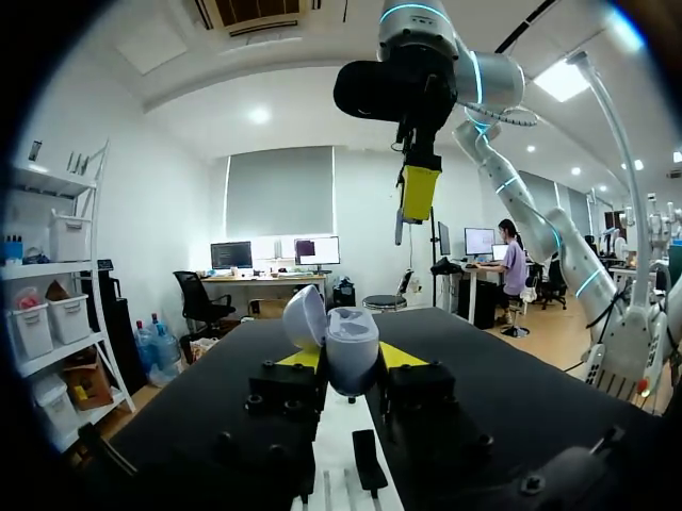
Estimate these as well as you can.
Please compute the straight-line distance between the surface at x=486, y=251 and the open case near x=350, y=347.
3.03 meters
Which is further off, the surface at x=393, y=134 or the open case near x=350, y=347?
the surface at x=393, y=134
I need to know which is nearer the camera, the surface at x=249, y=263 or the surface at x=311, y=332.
the surface at x=311, y=332
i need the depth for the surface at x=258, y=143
2.47 meters
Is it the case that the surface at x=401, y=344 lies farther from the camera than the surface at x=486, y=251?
nope
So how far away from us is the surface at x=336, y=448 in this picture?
0.18 meters
